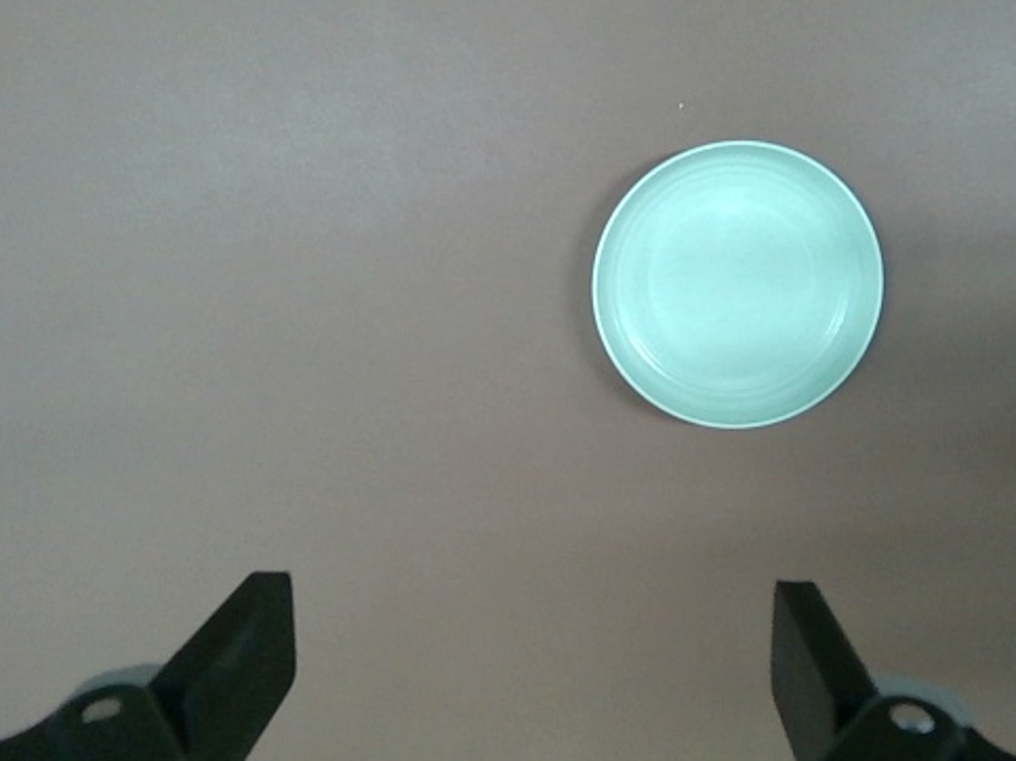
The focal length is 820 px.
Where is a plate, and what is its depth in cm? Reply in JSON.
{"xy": [739, 257], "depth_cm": 53.6}
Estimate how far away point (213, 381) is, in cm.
56.2
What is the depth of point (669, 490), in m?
0.561
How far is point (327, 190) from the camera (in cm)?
54.0
